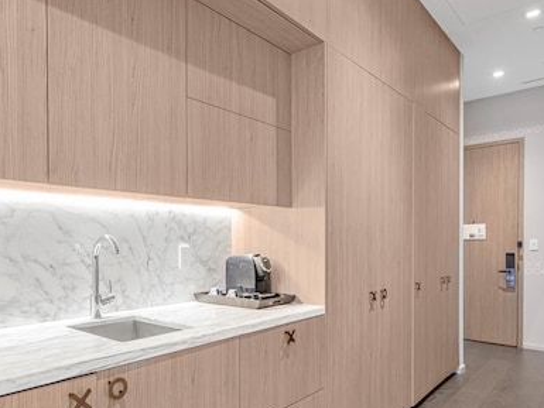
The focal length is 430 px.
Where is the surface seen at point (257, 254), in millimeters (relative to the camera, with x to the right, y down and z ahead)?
(-87, 293, 2418)

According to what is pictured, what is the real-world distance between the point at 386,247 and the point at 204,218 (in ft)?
3.96

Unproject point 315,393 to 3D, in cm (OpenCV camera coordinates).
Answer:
(21, 93, 207)

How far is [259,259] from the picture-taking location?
7.46 feet

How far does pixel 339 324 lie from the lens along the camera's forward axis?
229 centimetres

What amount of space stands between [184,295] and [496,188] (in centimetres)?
454

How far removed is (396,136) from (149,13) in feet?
6.17

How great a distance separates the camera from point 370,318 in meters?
2.60

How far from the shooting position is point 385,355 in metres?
2.75

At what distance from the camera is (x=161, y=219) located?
211cm

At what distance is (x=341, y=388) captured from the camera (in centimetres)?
227

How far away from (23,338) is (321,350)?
136 cm

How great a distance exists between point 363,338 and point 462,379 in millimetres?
1988

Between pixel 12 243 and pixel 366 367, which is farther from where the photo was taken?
pixel 366 367

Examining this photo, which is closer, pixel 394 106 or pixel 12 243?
pixel 12 243

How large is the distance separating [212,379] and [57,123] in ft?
3.39

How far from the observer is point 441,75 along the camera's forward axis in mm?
3858

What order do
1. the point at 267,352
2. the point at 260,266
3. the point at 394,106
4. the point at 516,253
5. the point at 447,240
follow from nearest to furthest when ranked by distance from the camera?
the point at 267,352 < the point at 260,266 < the point at 394,106 < the point at 447,240 < the point at 516,253

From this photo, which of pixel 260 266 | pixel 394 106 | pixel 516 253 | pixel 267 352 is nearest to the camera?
pixel 267 352

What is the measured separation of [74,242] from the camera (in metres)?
1.70

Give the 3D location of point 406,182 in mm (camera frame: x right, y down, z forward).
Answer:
(914, -133, 3142)

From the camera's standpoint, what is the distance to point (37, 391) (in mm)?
994
